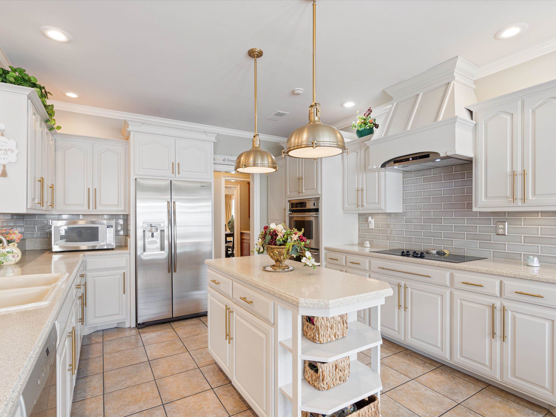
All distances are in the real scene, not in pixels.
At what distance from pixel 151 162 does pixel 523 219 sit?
3.90 m

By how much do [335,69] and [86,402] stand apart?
337cm

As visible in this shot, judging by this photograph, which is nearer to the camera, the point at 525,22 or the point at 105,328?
the point at 525,22

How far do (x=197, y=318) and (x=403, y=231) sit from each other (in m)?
2.86

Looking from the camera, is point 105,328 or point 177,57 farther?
point 105,328

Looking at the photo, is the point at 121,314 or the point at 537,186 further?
the point at 121,314

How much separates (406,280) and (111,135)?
3.94 m

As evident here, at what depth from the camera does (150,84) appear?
3.03 m

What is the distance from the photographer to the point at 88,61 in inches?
102

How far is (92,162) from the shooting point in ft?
11.9

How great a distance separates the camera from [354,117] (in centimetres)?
413

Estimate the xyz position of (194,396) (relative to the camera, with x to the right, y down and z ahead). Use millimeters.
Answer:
(-625, 1407, 2238)

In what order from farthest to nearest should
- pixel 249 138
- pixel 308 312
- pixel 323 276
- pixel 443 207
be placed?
pixel 249 138 → pixel 443 207 → pixel 323 276 → pixel 308 312

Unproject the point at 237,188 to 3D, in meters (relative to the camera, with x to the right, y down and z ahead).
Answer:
(-1.01, -0.51, 7.45)

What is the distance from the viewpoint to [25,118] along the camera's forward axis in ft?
7.22

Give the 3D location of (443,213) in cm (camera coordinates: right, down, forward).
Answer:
(175, 5, 316)

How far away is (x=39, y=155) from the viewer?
8.59 feet

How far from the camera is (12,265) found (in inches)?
96.6

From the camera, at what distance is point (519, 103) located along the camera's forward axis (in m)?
2.33

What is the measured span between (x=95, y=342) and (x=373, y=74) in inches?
156

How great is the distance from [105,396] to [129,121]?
2.80m

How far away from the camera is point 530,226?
99.1 inches

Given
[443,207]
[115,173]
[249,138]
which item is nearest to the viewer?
[443,207]
